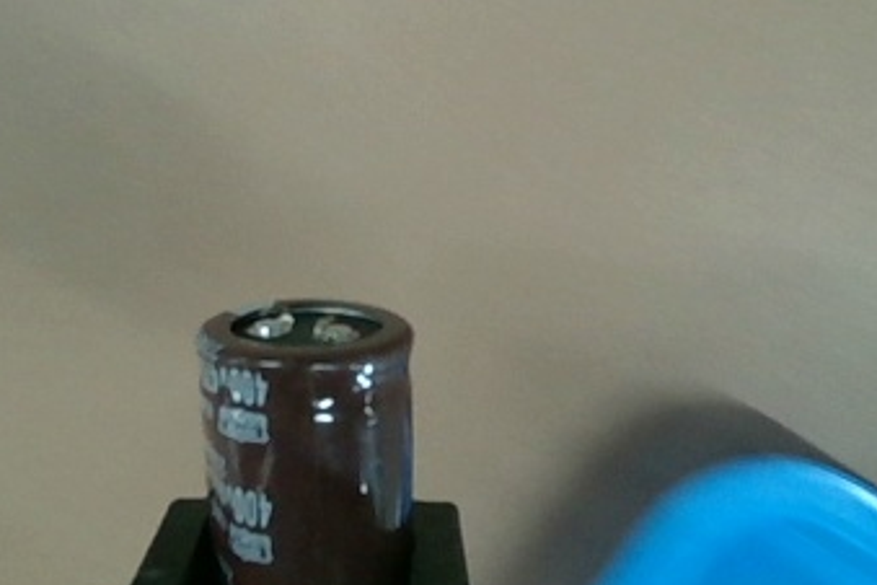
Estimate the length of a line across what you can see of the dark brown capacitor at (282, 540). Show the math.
Actual size ≈ 2.8 cm
Edges: (213, 540), (410, 540)
Apparent size = 410 - 213 = 197 px
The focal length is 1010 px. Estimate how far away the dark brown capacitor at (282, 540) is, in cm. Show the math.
Depth = focal length · actual size / apparent size = 1010 · 2.8 / 197 = 14.4 cm
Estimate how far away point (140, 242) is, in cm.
28.7
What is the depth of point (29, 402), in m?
0.298
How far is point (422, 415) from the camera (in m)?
0.282
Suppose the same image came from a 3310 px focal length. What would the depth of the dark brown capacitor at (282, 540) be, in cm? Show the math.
Depth = focal length · actual size / apparent size = 3310 · 2.8 / 197 = 47.0 cm
